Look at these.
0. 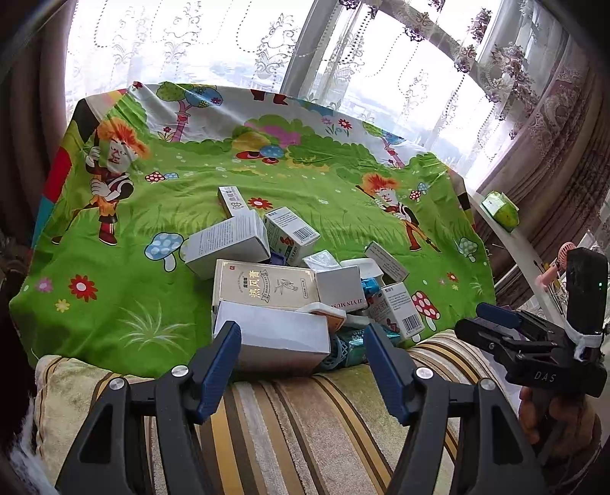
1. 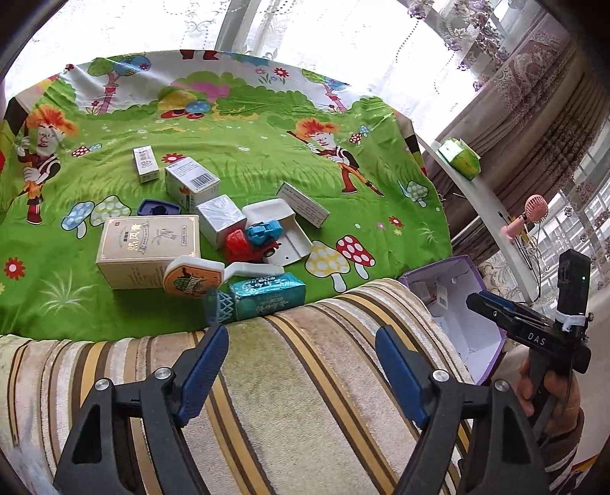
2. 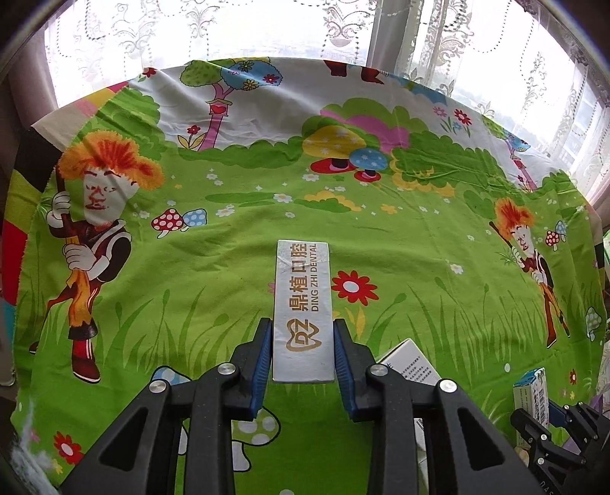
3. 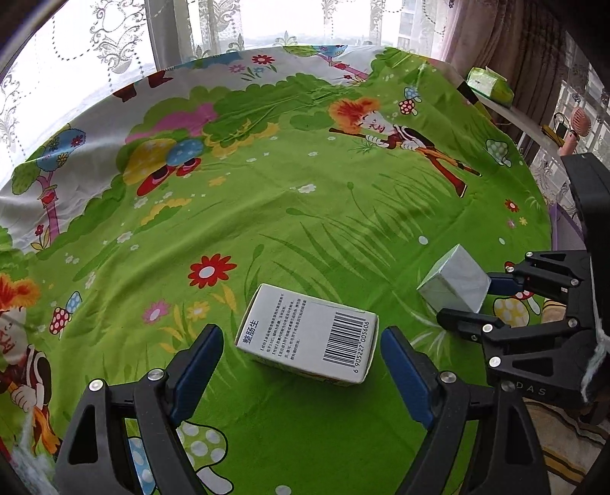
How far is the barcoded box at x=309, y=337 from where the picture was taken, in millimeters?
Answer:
It's 114 mm away.
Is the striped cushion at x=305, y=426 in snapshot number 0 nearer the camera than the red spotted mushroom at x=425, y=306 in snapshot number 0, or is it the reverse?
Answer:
Looks like the striped cushion.
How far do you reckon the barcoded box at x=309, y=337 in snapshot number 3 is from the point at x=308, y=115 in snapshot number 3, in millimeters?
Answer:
Around 339 mm, point to point.
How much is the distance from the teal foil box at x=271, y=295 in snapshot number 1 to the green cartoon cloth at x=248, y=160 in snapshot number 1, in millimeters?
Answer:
Roughly 255 mm in a straight line.
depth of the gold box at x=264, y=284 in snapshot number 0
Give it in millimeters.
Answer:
About 206 mm from the camera.
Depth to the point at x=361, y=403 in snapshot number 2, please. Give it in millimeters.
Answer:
Looks like 64 mm.
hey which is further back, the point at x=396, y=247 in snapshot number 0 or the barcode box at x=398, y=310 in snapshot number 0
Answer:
Farther: the point at x=396, y=247 in snapshot number 0
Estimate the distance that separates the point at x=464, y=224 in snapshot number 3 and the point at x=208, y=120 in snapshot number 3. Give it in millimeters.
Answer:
Close to 371 mm.
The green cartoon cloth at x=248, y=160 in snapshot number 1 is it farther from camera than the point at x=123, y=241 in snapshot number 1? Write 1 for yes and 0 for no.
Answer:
1
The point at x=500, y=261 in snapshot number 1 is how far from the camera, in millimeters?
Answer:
The point at x=500, y=261 in snapshot number 1 sits about 1278 mm away.
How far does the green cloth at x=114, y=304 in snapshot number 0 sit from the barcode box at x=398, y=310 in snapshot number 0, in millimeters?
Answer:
About 304 mm apart.
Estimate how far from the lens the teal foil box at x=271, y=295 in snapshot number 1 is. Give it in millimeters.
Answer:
Its depth is about 208 mm.
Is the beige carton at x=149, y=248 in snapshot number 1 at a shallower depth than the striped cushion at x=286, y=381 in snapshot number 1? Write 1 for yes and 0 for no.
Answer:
0
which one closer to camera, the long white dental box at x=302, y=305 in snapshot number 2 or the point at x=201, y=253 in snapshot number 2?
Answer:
The long white dental box at x=302, y=305 in snapshot number 2 is closer to the camera.
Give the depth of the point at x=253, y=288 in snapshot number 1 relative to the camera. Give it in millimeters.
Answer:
Roughly 205 mm.
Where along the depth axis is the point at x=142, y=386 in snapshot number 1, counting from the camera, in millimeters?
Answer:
About 61 mm from the camera.
